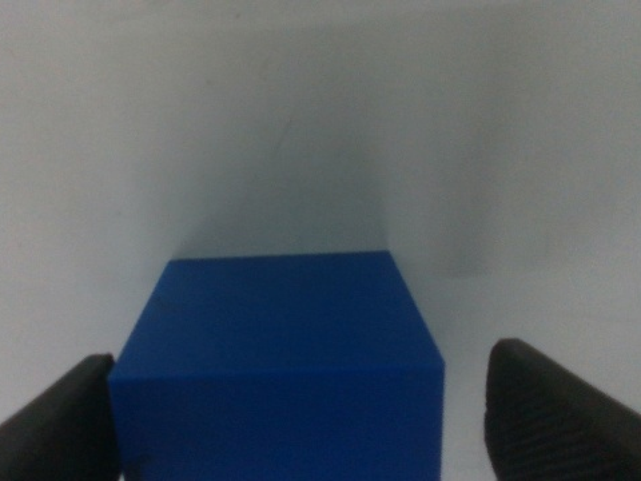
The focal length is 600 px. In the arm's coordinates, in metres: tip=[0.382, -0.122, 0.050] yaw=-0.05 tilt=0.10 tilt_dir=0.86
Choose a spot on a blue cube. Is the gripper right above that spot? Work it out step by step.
Blue cube: pixel (277, 378)
Going straight down, the gripper lands at: (309, 398)
Gap right in the picture ≈ -0.007 m
Gap up in the picture ≈ 0.013 m
Picture right, in the arm's axes = (cos(yaw), sin(yaw)) = (cos(-0.05), sin(-0.05)) = (0.999, -0.050)
Picture up, in the arm's axes = (-sin(yaw), cos(yaw)) = (0.050, 0.999)
Move = gap right * picture right + gap up * picture up = -0.007 * (0.999, -0.050) + 0.013 * (0.050, 0.999) = (-0.006, 0.013) m
New position = tip + move = (0.382, -0.122) + (-0.006, 0.013) = (0.376, -0.109) m
Length of the move = sqrt((-0.006)^2 + 0.013^2) = 0.014 m
Lined up (within 0.02 m)? 0.014 < 0.02, so yes
